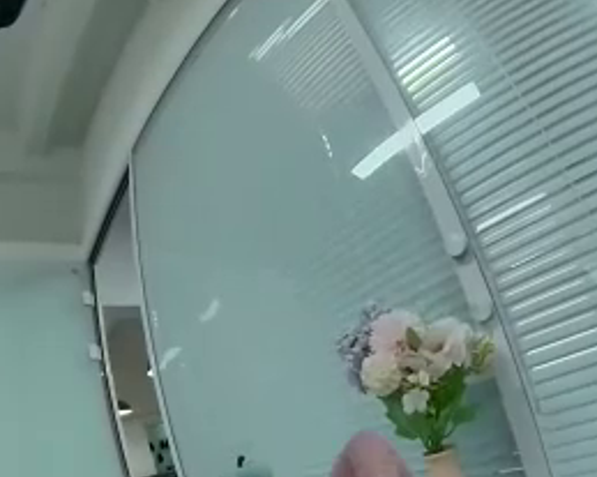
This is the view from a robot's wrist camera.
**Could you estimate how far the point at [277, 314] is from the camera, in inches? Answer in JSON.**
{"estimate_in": 28.7}

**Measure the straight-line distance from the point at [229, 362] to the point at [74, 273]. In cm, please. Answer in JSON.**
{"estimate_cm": 177.2}

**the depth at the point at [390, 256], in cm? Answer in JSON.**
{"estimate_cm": 55.1}

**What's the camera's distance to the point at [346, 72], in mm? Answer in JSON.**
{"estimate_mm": 715}

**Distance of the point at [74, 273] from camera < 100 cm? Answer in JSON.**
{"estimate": false}

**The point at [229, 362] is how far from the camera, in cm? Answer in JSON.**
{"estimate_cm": 84.4}

